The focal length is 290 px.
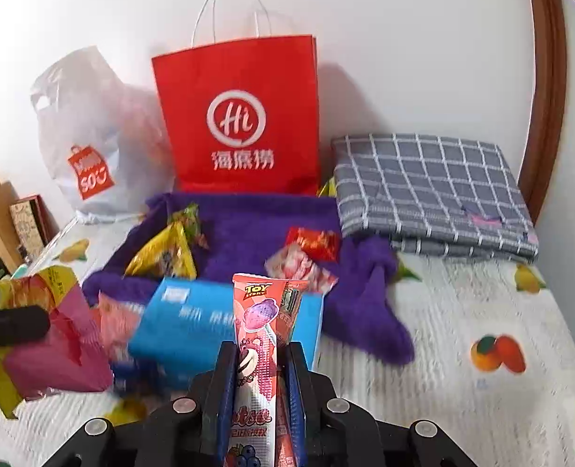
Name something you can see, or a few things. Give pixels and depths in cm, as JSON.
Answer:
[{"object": "slim pink candy packet", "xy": [260, 380], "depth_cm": 9.0}, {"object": "blue tissue pack", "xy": [199, 323], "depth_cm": 21.5}]

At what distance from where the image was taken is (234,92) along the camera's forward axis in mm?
362

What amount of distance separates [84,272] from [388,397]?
43.3 centimetres

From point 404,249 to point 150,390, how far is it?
33.7 cm

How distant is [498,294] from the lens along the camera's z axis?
305mm

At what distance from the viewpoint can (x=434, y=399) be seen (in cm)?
20.6

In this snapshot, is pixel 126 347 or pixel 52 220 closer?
pixel 126 347

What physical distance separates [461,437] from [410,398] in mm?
65

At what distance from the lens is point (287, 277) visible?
0.31 m

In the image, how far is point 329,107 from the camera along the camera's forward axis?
48.7 centimetres

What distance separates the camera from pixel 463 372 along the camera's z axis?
224mm

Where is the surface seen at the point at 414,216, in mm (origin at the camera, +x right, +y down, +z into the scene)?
(166, -27, 356)

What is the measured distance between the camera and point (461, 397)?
0.20m

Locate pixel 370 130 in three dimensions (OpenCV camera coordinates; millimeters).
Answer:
(155, -193, 500)

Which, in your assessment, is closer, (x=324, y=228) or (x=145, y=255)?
(x=145, y=255)

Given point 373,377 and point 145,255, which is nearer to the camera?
point 373,377

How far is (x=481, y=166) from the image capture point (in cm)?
42.9

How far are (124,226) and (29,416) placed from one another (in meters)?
0.36
